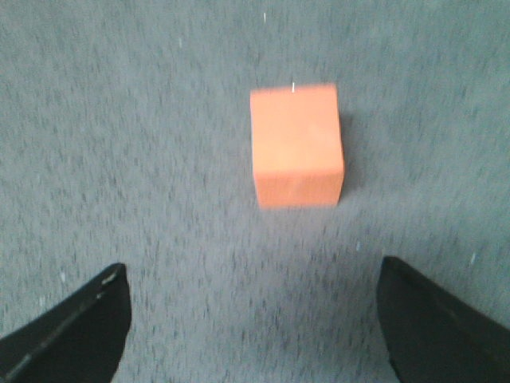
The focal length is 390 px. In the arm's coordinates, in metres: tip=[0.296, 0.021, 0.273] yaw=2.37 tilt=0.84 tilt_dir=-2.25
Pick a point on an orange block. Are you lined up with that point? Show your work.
Orange block: at (296, 141)
Spot straight below the gripper: (288, 343)
Gap right in the picture ≈ 0.015 m
Gap up in the picture ≈ 0.116 m
Picture right, in the arm's axes = (cos(yaw), sin(yaw)) = (cos(2.37), sin(2.37)) = (-0.717, 0.697)
Picture up, in the arm's axes = (-sin(yaw), cos(yaw)) = (-0.697, -0.717)
Move = gap right × picture right + gap up × picture up = 0.015 × (-0.717, 0.697) + 0.116 × (-0.697, -0.717) = (-0.092, -0.073) m
Goal = tip + move = (0.296, 0.021) + (-0.092, -0.073) = (0.204, -0.052) m
Length of the move = √((-0.092)² + (-0.073)²) = 0.117 m
Lined up (within 0.02 m)? 0.117 ≥ 0.02, so no
